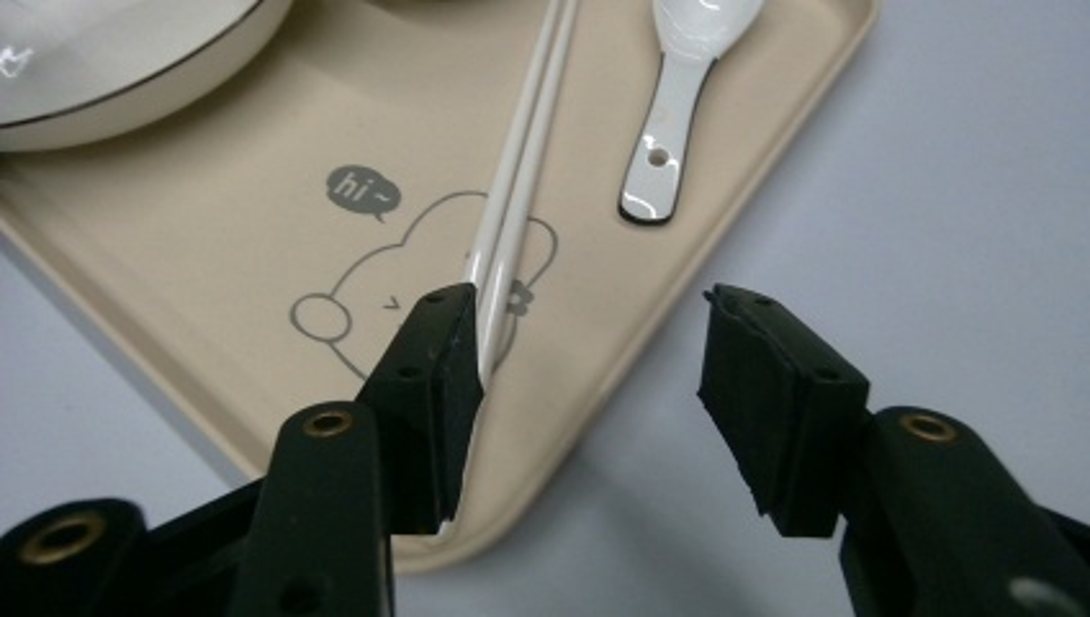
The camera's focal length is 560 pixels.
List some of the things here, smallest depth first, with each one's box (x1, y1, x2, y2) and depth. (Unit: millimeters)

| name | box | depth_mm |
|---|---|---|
| white chopstick | [465, 0, 578, 388] | 169 |
| beige tray | [0, 0, 877, 571] | 186 |
| white spoon | [620, 0, 764, 224] | 200 |
| white bowl | [0, 0, 290, 152] | 251 |

